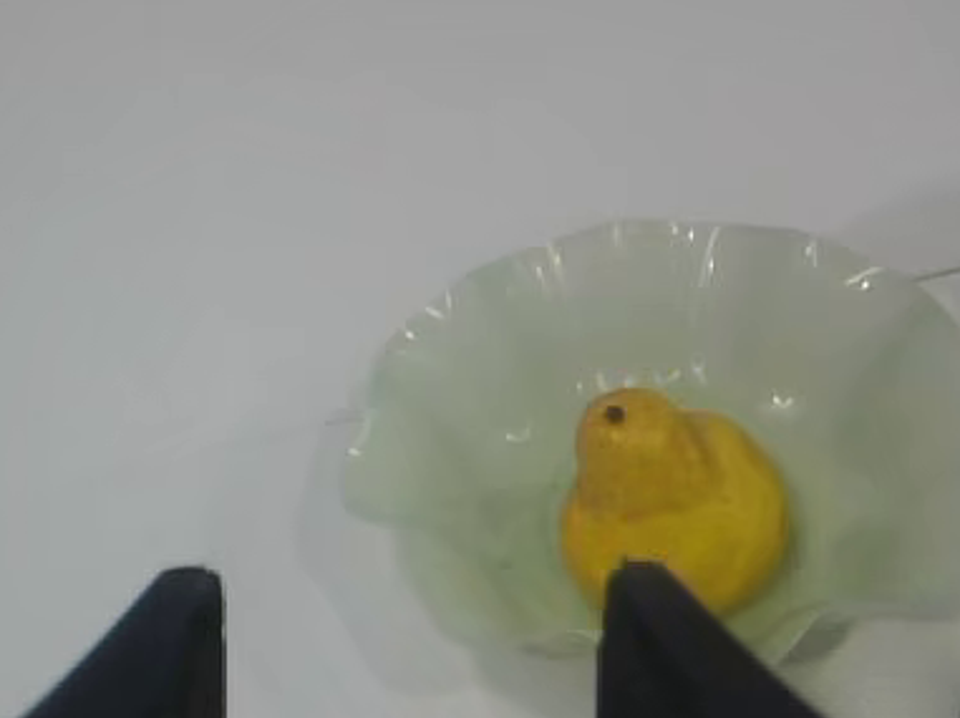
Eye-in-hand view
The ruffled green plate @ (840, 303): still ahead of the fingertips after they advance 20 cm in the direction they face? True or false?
true
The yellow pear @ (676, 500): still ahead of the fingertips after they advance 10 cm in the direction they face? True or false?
true
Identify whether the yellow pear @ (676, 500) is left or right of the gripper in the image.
right
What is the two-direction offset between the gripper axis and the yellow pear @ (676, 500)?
0.085 m to the right, 0.113 m down
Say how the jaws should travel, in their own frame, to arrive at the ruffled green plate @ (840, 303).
0.164 m to the right, 0.085 m down, 0.336 m forward
